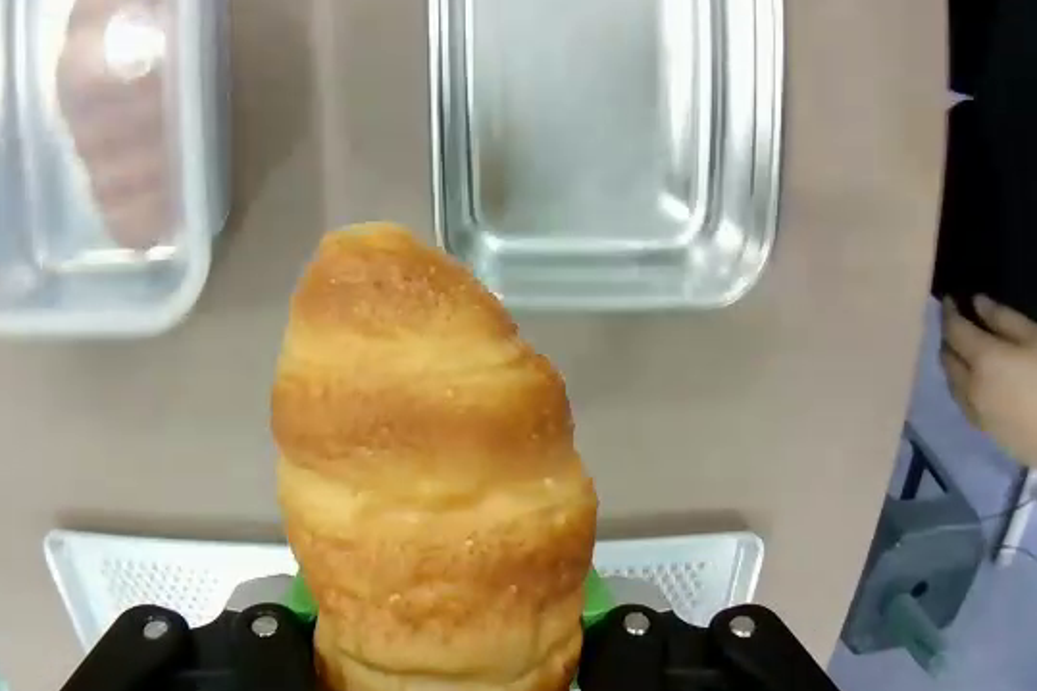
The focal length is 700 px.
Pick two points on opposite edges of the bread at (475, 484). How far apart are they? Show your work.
Actual size ≈ 4.5 cm
Opposite edges: (285, 529), (579, 460)
Size in pixels = sqrt((579 - 285)^2 + (529 - 460)^2) = 302 px
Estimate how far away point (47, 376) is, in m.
0.329
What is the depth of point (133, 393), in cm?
33.0
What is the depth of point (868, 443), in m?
0.330
